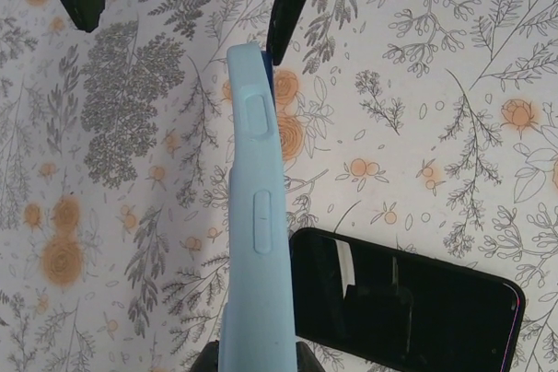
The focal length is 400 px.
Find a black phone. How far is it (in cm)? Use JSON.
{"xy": [414, 312], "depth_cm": 25.9}
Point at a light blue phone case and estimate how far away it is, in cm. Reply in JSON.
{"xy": [257, 364], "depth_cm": 6.7}
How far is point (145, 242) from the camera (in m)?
0.333
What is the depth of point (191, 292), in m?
0.316
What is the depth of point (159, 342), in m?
0.319
